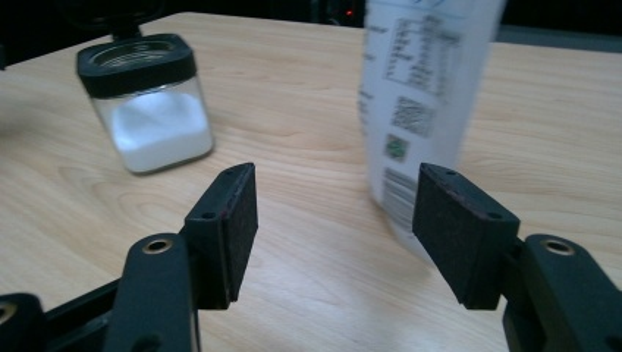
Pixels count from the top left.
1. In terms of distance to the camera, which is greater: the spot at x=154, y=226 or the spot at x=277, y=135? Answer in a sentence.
The more distant is the spot at x=277, y=135.
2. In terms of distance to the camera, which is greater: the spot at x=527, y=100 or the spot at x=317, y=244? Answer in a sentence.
The more distant is the spot at x=527, y=100.
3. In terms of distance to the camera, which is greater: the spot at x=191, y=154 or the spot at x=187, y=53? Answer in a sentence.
The more distant is the spot at x=191, y=154.
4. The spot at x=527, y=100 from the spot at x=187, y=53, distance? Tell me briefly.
roughly 31.8 cm
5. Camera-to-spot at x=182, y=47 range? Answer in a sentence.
It's 22.6 cm away.
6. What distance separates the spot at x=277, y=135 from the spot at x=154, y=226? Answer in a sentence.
They're about 12.6 cm apart.
